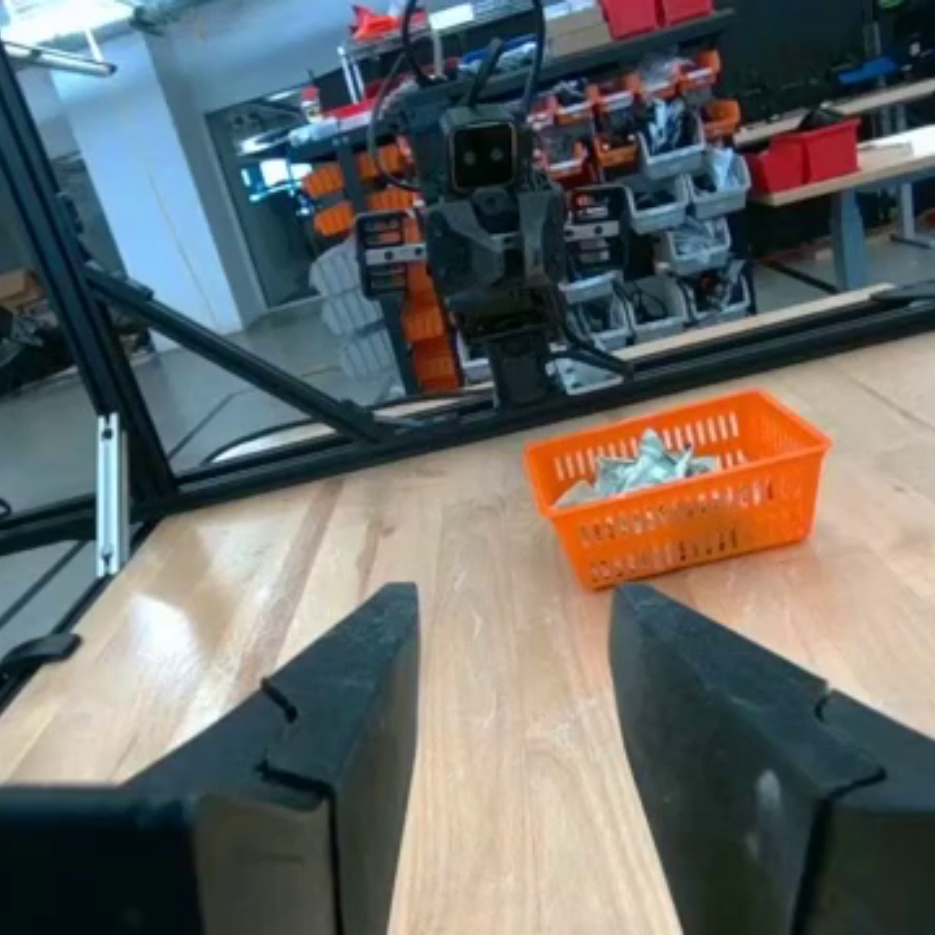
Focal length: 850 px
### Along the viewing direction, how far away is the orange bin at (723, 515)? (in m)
0.437 meters.

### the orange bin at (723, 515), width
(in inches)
5.5 inches.

